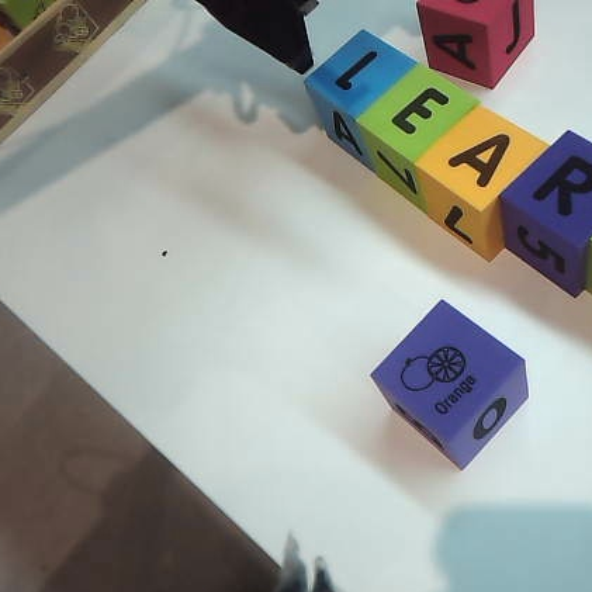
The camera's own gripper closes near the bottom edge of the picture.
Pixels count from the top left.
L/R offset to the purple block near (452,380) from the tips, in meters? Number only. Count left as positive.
-0.044
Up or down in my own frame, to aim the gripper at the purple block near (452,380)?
down
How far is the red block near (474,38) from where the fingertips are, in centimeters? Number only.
37.1
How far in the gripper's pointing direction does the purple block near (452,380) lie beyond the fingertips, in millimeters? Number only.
178
